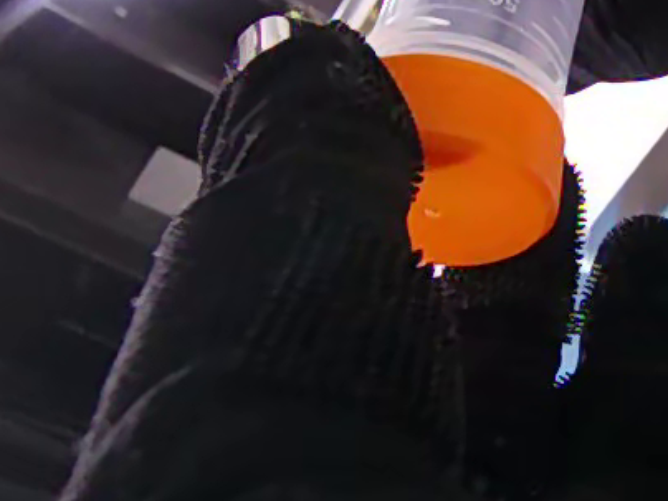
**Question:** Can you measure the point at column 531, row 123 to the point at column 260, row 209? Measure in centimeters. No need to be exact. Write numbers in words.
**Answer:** four centimetres

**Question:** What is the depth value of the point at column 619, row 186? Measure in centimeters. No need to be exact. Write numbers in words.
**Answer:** one hundred eight centimetres

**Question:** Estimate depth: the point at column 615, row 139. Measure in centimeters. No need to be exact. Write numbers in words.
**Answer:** one hundred eleven centimetres

